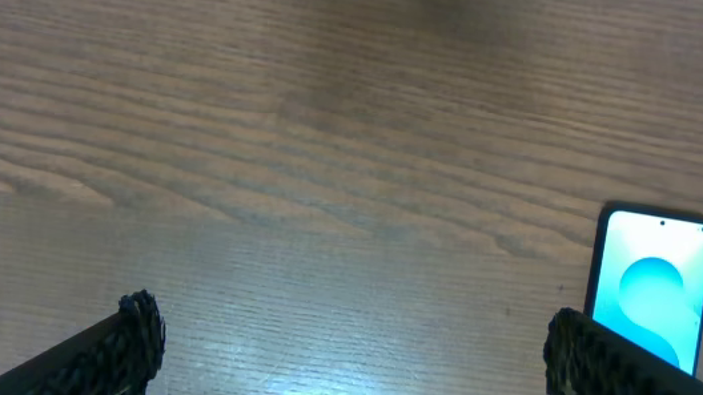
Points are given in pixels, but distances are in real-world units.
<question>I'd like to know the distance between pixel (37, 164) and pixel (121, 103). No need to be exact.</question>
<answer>roughly 6 centimetres</answer>
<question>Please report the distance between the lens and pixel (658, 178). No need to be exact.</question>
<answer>roughly 28 centimetres</answer>
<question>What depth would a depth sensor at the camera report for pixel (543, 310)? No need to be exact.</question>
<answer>roughly 28 centimetres</answer>
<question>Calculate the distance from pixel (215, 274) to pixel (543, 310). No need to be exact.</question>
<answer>roughly 21 centimetres</answer>
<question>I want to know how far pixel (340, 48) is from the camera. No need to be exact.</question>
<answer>roughly 27 centimetres</answer>
